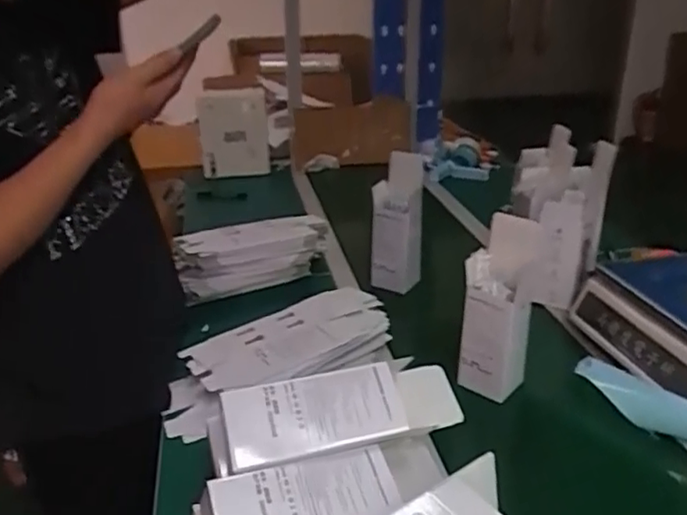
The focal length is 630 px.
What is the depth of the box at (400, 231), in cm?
116.8
